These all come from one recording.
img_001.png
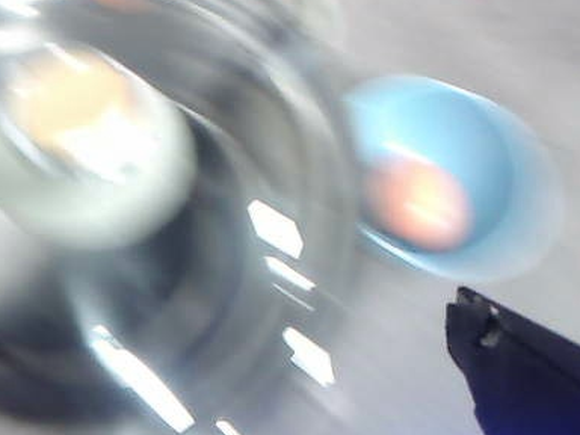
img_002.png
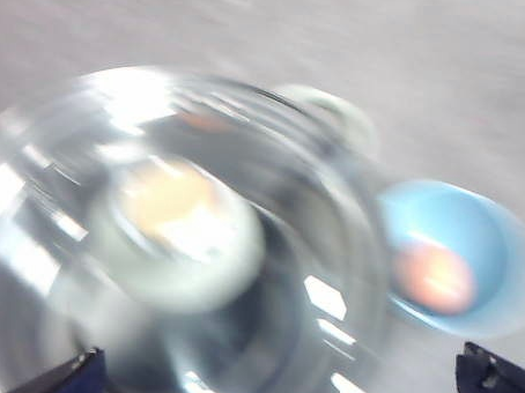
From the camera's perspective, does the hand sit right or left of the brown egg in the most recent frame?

left

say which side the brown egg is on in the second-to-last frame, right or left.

right

